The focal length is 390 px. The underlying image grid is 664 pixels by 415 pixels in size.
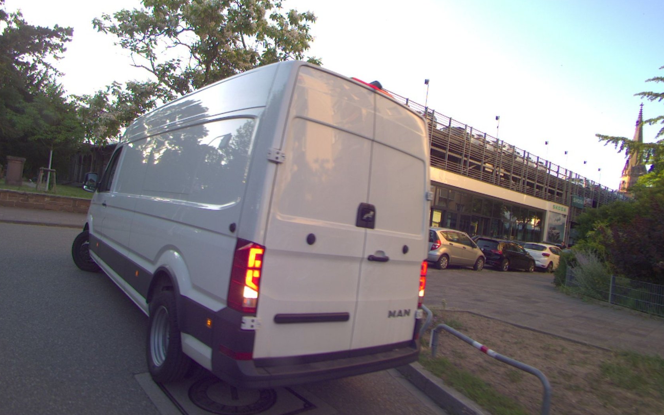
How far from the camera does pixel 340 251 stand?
277 cm

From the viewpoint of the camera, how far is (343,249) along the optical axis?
2.79 m

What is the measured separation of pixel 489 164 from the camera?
3498cm

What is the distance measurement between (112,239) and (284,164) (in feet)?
11.6

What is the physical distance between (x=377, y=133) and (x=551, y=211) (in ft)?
151

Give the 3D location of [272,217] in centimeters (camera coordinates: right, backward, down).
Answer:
(-38, -246, 6)

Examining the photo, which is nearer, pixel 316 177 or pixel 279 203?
pixel 279 203

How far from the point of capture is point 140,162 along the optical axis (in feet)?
15.0

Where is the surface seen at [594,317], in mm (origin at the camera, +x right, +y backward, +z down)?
(5327, -8095, 2142)

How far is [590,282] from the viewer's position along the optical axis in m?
10.6

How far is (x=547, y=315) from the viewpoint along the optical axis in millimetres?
7750

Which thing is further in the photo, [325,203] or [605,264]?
[605,264]

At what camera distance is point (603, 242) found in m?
10.00

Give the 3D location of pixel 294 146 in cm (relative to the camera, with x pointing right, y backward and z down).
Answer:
(-25, -258, -39)

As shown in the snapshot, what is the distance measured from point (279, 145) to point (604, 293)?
11.1 m

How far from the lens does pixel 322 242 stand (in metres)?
2.67

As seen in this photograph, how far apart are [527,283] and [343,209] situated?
1310cm

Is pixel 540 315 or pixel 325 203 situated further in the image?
pixel 540 315

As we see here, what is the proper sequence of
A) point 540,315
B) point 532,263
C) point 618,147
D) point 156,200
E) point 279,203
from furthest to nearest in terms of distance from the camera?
point 618,147, point 532,263, point 540,315, point 156,200, point 279,203

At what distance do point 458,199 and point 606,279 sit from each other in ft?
163

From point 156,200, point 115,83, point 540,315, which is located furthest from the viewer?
point 115,83

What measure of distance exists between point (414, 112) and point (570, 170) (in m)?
50.3

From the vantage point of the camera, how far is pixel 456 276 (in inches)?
500
